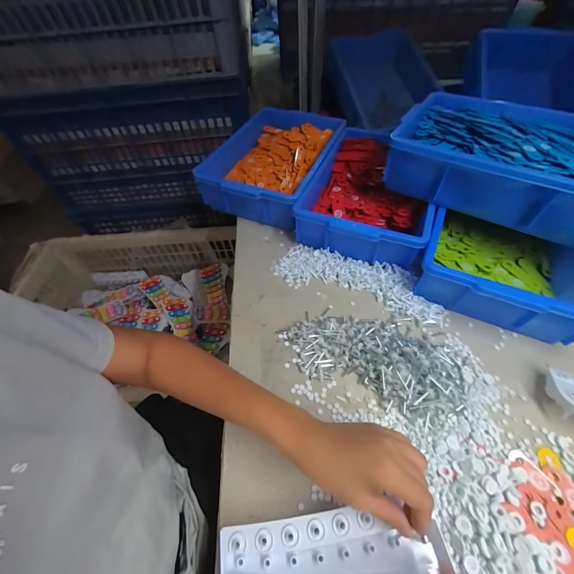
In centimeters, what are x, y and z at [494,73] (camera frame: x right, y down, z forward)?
(54.9, -56.4, 72.2)

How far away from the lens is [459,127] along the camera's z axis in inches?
20.65

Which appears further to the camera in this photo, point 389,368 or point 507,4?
point 507,4

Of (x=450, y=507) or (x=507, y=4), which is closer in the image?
(x=450, y=507)

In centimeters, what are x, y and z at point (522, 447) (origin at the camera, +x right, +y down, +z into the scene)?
(30.8, 20.9, 35.7)

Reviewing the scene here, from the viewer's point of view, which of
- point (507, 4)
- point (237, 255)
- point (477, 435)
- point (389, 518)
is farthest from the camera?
point (507, 4)

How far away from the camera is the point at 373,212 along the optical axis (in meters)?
0.577

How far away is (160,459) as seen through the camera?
0.354 metres

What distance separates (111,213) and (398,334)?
1270 mm

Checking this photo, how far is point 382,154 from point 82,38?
2.606ft

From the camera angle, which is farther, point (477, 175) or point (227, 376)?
point (477, 175)

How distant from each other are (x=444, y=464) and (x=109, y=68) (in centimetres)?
115.1

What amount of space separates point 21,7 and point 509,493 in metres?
1.320

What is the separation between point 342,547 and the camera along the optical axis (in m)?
0.294

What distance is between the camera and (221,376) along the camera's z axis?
0.354 meters

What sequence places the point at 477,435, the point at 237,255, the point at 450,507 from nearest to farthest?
the point at 450,507 < the point at 477,435 < the point at 237,255

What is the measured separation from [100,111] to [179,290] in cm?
63.9

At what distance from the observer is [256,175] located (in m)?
0.689

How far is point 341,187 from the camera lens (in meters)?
0.627

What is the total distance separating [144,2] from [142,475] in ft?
3.126

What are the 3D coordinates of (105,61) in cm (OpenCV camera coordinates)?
(-49.1, -61.1, 73.7)

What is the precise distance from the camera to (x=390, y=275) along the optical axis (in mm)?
509

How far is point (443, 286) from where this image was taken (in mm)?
440
